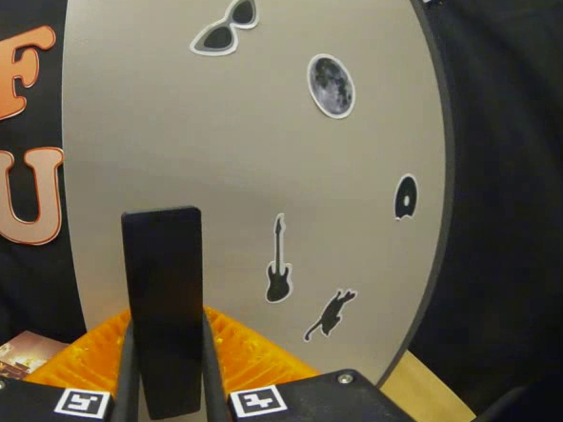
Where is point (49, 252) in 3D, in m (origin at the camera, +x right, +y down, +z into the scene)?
(-0.569, 0.141, 0.623)

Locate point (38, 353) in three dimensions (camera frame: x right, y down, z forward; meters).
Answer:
(-0.471, 0.382, 0.453)

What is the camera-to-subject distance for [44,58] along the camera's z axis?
538mm

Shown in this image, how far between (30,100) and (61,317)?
2.303 feet

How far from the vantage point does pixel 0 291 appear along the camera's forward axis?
0.608m

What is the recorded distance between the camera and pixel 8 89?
0.516 m

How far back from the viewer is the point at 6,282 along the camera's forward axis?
0.608 meters

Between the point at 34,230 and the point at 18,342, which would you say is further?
the point at 34,230

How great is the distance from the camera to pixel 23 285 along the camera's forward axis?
0.624 metres

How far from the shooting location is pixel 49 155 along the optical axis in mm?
571

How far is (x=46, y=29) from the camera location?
524 millimetres

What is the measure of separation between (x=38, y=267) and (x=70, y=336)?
10.46 inches

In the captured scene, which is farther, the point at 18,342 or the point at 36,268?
the point at 36,268

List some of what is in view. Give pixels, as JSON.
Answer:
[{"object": "shoe cabinet door", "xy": [259, 150]}]

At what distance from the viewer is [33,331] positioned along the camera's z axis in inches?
25.81

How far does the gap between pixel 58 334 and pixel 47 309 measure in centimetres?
10.6

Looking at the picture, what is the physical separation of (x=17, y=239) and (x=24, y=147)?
0.946 ft
